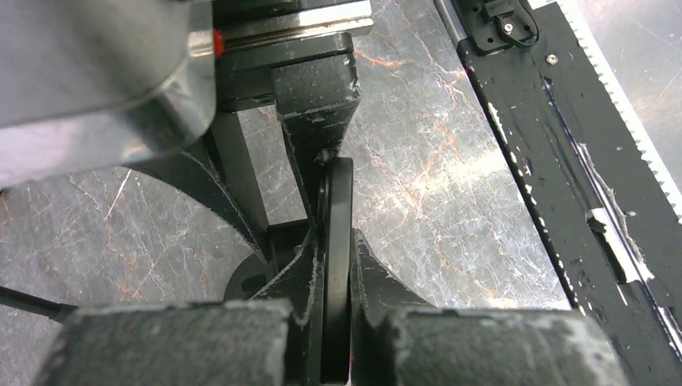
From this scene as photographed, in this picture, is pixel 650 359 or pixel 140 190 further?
pixel 140 190

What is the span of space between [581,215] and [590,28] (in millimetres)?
200

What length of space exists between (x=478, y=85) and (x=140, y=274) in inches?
15.63

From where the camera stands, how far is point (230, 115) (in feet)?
0.50

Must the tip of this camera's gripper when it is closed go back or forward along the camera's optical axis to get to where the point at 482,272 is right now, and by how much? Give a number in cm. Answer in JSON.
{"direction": "forward", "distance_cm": 17.2}

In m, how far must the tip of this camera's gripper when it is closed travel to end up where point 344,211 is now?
0.05

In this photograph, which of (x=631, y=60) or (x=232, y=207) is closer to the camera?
(x=232, y=207)

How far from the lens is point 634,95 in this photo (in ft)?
1.12

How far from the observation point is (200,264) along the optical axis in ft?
1.14

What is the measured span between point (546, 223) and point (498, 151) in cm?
8.2

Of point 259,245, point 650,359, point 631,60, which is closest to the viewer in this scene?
point 259,245

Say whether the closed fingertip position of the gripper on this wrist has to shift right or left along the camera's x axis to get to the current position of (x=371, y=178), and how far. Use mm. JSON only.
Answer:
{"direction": "right", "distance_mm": 27}

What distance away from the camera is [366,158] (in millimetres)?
354

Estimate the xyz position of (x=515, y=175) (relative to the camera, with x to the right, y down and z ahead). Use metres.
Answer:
(0.166, -0.018, 0.339)

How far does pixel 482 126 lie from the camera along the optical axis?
35.1 centimetres

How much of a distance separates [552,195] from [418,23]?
22.8 cm

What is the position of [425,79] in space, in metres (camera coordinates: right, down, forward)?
(0.084, -0.121, 0.367)

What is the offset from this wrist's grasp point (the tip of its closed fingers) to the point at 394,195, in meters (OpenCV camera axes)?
(0.049, -0.017, 0.194)

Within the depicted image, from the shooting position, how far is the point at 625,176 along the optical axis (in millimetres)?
324

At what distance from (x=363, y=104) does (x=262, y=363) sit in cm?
35.4

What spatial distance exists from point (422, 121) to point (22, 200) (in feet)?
1.45

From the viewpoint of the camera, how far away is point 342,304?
0.244 feet

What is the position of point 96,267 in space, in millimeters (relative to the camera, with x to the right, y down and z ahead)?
(-258, 76, 355)

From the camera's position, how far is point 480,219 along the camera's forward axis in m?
0.33

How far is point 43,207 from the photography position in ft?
1.23

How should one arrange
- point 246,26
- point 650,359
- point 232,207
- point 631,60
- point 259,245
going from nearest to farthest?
point 246,26 < point 232,207 < point 259,245 < point 650,359 < point 631,60
